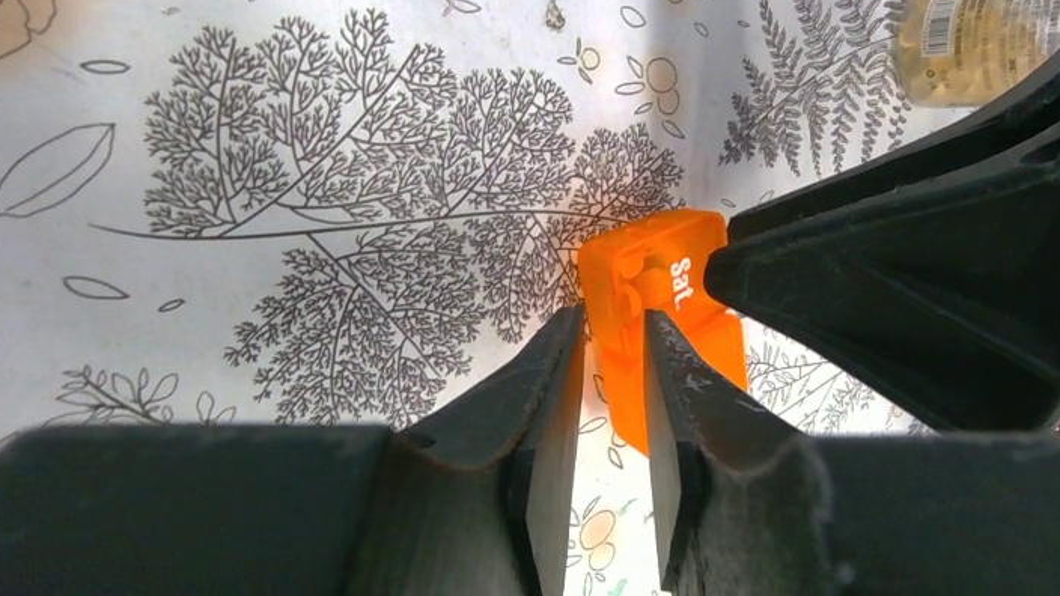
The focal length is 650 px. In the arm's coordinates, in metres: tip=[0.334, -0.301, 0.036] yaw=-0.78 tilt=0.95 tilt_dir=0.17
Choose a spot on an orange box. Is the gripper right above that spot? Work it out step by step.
Orange box: pixel (642, 264)
Where the gripper would land: (550, 302)
Gap right in the image ≈ 0.014 m
Gap up in the image ≈ 0.011 m
Image right, in the arm's axes = (cos(yaw), sin(yaw)) = (cos(-0.78), sin(-0.78)) = (0.711, -0.703)
Image up, in the arm's axes = (-sin(yaw), cos(yaw)) = (0.703, 0.711)
Move = gap right * image right + gap up * image up = 0.014 * (0.711, -0.703) + 0.011 * (0.703, 0.711) = (0.018, -0.002) m
New position = tip + move = (0.334, -0.301) + (0.018, -0.002) = (0.352, -0.303) m
Distance to move = sqrt(0.018^2 + (-0.002)^2) = 0.018 m
Lined up (within 0.02 m)? 0.018 < 0.02, so yes
